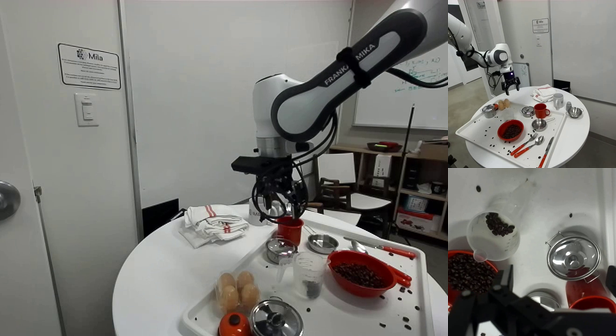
### Range to the spot at pixel (580, 229)?
Along the camera's viewing axis, the spot at pixel (580, 229) is 33.9 cm out.

### Range to the jug at (489, 246)?
Along the camera's viewing axis, the jug at (489, 246) is 32.8 cm out.

### Range to the spot at pixel (471, 266)?
Along the camera's viewing axis, the spot at pixel (471, 266) is 36.7 cm out.

### Range to the spot at pixel (523, 308)?
Along the camera's viewing axis, the spot at pixel (523, 308) is 9.1 cm out.

### Range to the lidded pot at (573, 257)?
Along the camera's viewing axis, the lidded pot at (573, 257) is 32.1 cm out.

### Range to the spot at pixel (476, 175)?
Along the camera's viewing axis, the spot at pixel (476, 175) is 29.5 cm out.

### Distance, the lidded pot at (573, 257) to the spot at pixel (607, 257)?
A string stretched from the lidded pot at (573, 257) to the spot at pixel (607, 257) would measure 8.9 cm.

